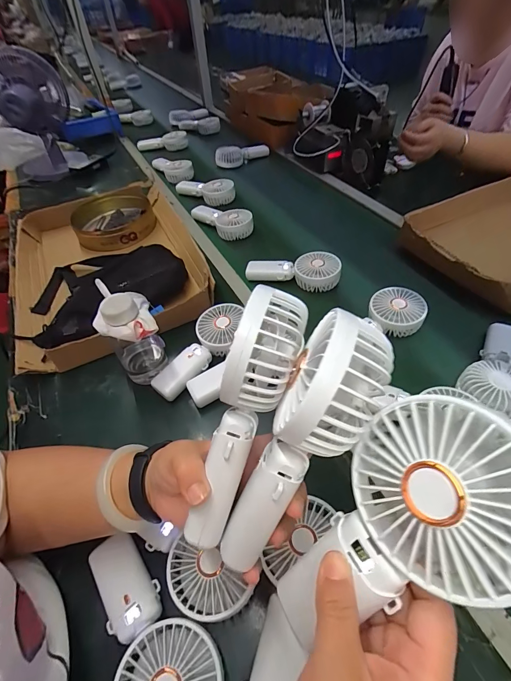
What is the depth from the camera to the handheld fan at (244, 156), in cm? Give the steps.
Edges: (214, 158), (269, 155)
Actual size across the line of sight ≈ 18.2 cm
Apparent size = √((269 − 214)² + (158 − 155)²) = 55 px
Focal length ≈ 340 px
Distance from the camera = focal length × actual size / apparent size = 340 × 18.2 / 55 = 112.5 cm
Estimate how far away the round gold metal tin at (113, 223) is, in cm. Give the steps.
Edges: (75, 234), (152, 208)
Actual size across the line of sight ≈ 19.7 cm
Apparent size = √((152 − 75)² + (234 − 208)²) = 81 px
Distance from the camera = focal length × actual size / apparent size = 340 × 19.7 / 81 = 82.7 cm
